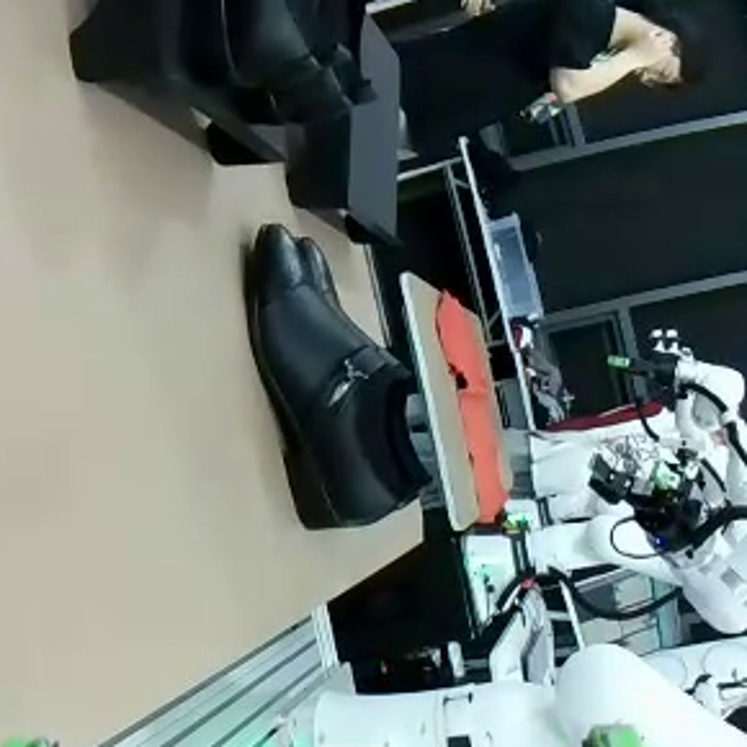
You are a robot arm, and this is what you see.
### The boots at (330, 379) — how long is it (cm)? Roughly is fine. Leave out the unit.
27

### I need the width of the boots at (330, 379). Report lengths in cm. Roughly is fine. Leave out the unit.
11

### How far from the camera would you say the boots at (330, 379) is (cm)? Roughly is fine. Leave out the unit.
76

